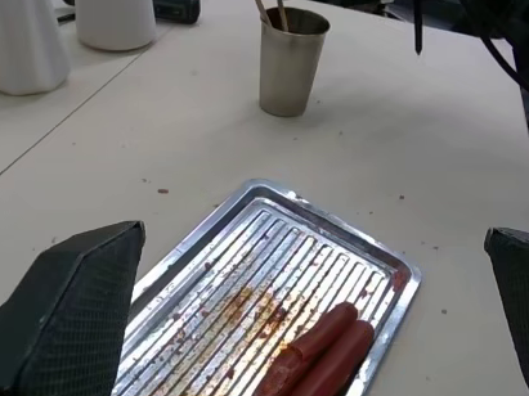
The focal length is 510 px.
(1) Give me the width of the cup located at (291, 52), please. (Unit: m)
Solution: 0.050 m
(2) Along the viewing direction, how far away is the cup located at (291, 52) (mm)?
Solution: 420 mm
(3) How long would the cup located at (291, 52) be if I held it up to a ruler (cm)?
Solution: 9.5 cm
